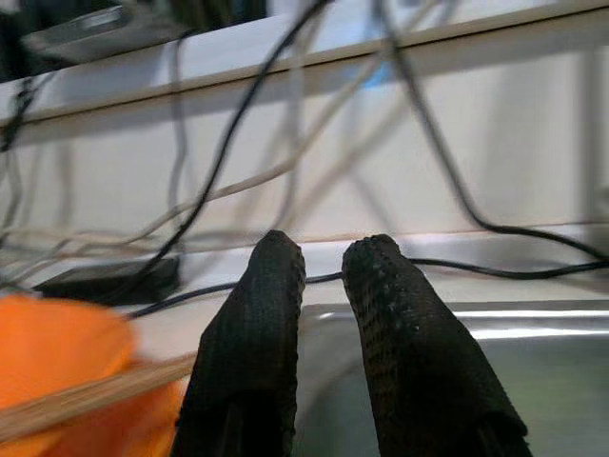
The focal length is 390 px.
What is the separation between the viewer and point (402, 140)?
0.331 m

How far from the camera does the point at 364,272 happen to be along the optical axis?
8.8 centimetres

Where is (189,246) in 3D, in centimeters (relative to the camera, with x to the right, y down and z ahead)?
(-12.5, 2.5, 41.4)

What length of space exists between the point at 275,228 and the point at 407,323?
1.049 feet

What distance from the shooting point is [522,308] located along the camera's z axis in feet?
0.851

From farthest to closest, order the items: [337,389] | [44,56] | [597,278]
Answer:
[44,56] → [597,278] → [337,389]

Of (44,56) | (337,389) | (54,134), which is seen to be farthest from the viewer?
(54,134)

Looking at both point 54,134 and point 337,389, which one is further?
point 54,134

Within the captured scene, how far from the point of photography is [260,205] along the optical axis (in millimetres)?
380

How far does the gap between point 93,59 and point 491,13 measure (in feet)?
1.116

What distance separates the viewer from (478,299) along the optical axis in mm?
287

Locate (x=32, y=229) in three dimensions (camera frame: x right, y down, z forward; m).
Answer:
(-0.323, 0.008, 0.450)

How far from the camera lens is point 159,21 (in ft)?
1.052

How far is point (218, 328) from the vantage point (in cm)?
6.7

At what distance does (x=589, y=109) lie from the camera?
289mm

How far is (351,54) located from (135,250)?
29.5 centimetres

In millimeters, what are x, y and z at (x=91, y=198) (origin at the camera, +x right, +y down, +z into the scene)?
(-243, -28, 433)

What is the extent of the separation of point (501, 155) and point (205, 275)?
11.83 inches

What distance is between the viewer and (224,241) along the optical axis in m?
0.403

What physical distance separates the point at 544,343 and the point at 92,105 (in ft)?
1.436

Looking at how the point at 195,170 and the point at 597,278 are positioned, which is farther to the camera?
the point at 195,170

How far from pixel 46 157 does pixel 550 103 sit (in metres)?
0.509

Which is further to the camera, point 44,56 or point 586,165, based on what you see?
point 44,56
